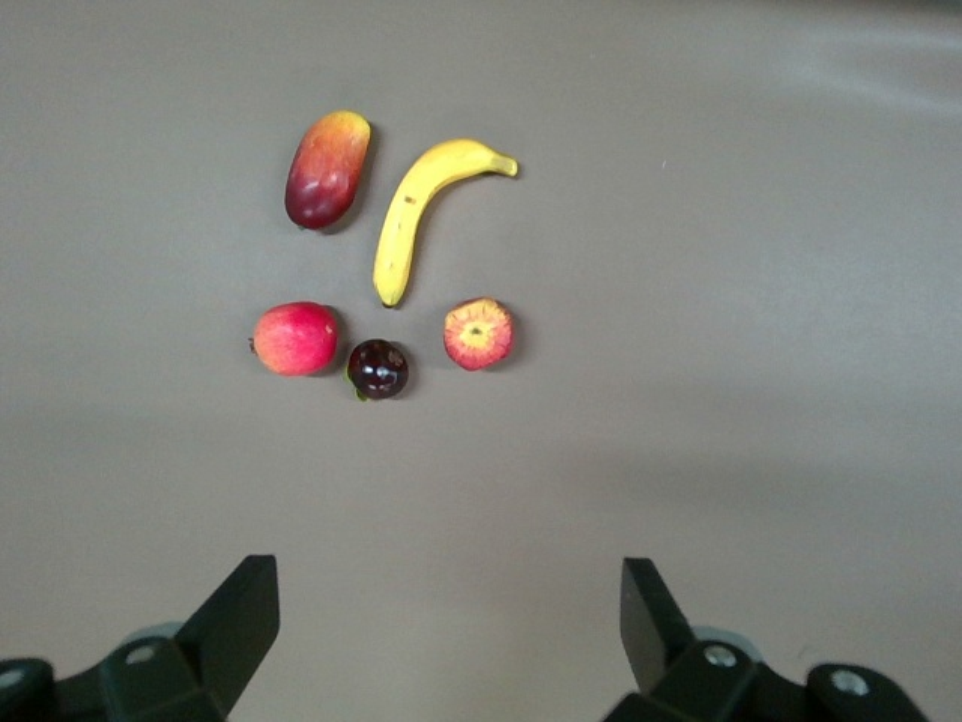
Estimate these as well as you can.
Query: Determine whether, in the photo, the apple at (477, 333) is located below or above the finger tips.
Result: above
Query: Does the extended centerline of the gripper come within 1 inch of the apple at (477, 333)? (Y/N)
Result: N
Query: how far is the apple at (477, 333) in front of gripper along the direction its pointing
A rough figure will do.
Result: about 38 centimeters
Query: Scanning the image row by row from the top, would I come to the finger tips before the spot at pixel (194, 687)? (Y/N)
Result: Y
